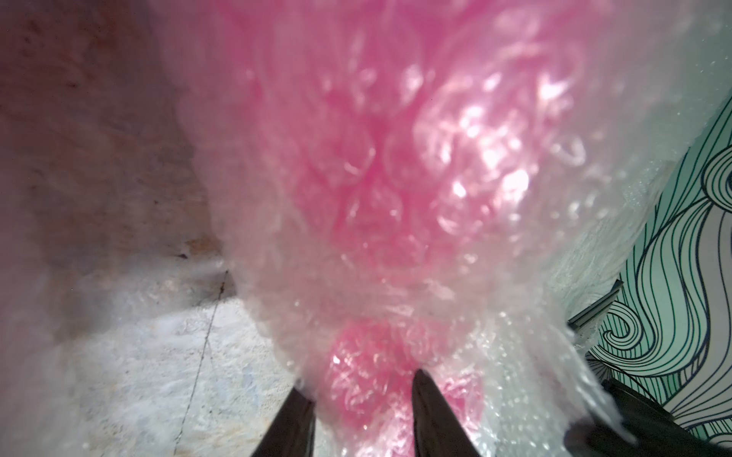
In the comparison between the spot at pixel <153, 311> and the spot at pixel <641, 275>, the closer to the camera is the spot at pixel <153, 311>.
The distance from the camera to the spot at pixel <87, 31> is 2.5 inches.
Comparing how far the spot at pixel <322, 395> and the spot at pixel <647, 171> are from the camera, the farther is the spot at pixel <647, 171>.
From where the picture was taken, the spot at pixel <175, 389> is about 4.3 inches away.
